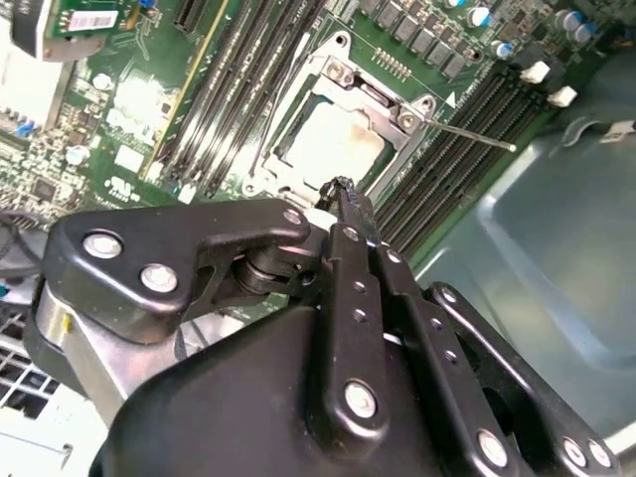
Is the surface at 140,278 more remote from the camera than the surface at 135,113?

No

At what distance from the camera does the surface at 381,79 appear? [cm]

Close to 20 centimeters.

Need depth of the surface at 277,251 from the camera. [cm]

Somewhere near 11 centimeters.

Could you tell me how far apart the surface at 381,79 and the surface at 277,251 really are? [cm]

Straight line: 14 centimeters.

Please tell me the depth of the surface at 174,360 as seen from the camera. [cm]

7 centimeters or so.

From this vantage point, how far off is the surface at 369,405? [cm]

The camera is 6 centimeters from the surface at 369,405.

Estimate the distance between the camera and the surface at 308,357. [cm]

Roughly 8 centimeters.

